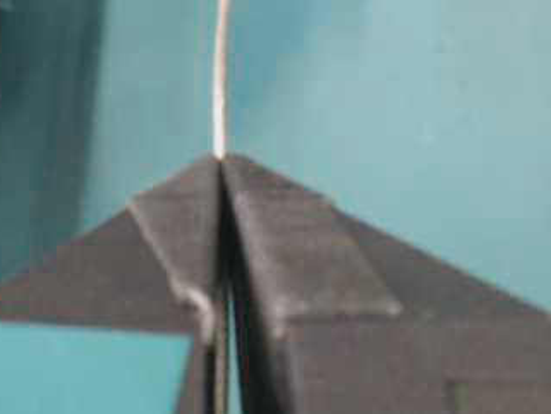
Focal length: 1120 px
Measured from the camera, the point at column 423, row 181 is 31.2 centimetres away.
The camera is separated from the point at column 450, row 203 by 30.9 centimetres.
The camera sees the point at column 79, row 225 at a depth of 30.0 centimetres.
